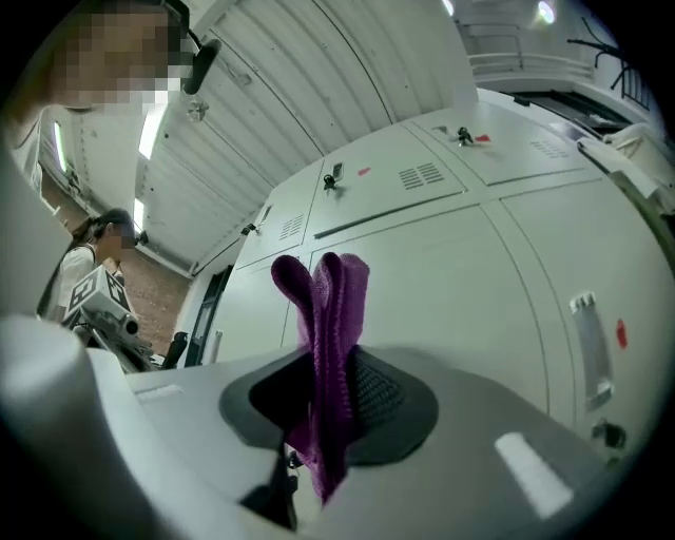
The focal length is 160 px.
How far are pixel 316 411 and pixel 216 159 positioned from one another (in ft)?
7.798

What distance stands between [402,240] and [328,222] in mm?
148

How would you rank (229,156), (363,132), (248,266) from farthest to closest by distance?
(229,156) > (363,132) > (248,266)

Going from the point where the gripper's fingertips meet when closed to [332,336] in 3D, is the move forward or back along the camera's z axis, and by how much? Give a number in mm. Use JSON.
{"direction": "back", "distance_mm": 18}

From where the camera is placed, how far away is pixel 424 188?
0.715 feet

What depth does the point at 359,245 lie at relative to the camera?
0.231 m

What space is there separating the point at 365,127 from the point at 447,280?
1.698 m

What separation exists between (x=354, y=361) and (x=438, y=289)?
0.117 metres

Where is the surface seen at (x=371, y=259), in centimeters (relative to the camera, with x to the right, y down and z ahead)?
(4.8, -1.1, 20.7)

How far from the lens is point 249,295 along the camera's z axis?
322 mm

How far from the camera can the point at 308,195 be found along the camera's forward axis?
0.415 meters

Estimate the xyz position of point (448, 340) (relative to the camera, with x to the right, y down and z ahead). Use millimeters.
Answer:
(103, 65, 120)

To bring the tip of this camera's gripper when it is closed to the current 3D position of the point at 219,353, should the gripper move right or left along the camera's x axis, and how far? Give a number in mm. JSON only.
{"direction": "left", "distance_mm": 249}

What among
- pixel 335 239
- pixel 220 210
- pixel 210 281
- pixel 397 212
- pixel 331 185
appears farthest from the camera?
pixel 210 281

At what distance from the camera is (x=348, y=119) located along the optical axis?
1.140 m

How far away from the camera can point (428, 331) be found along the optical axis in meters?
0.133

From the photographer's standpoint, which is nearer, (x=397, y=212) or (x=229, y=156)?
(x=397, y=212)

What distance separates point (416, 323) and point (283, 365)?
12.7 cm

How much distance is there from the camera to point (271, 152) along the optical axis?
1.420 metres

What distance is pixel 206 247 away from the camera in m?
2.936

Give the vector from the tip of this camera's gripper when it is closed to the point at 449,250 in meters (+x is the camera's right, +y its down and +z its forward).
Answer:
(0.136, -0.073, 0.051)

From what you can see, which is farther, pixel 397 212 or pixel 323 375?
pixel 397 212

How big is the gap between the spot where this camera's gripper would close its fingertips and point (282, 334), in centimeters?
14.4

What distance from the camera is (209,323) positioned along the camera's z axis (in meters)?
2.329

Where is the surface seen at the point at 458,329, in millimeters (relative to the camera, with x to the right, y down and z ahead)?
(112, 56, 119)

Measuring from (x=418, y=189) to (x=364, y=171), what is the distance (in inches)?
6.13

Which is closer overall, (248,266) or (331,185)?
(331,185)
